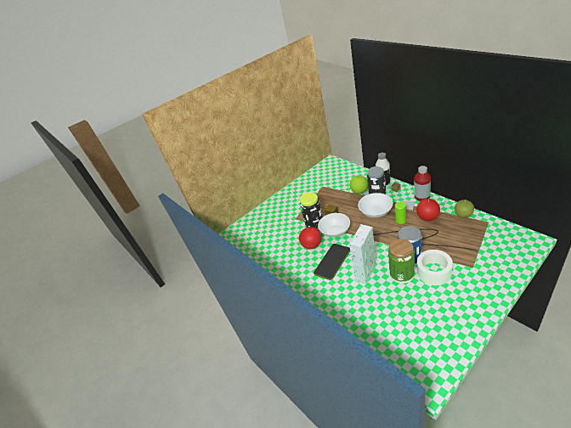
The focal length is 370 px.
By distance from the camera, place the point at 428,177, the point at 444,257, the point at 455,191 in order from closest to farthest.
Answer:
1. the point at 444,257
2. the point at 428,177
3. the point at 455,191

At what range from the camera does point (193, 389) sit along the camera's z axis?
6.500ft

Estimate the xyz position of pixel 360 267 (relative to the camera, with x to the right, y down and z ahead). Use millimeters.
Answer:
(232, 162, 1128)

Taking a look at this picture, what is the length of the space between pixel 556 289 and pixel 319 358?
1.643 meters

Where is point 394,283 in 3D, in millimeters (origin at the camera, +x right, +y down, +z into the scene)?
(345, 218, 1151)

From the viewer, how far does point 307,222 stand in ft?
4.606

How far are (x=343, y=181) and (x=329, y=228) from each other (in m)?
0.304

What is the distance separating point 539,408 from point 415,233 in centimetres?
109.4

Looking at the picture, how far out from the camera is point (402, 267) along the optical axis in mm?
1091

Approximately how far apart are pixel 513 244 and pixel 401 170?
30.46 inches

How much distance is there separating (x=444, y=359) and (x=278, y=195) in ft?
3.105

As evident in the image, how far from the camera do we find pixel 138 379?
82.93 inches

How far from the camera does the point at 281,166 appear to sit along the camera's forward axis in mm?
1622

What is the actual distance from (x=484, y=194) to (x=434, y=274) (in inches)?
26.29

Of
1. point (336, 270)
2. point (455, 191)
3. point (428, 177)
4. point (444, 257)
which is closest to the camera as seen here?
point (444, 257)

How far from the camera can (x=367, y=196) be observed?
56.67 inches

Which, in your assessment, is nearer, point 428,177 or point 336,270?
point 336,270

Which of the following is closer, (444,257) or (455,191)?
(444,257)

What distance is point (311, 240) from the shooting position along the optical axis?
1298 mm

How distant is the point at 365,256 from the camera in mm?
1116

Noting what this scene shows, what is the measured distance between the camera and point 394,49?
1.484 metres

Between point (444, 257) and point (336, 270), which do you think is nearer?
point (444, 257)

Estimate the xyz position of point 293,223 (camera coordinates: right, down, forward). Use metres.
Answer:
(0.036, 0.039, 1.476)
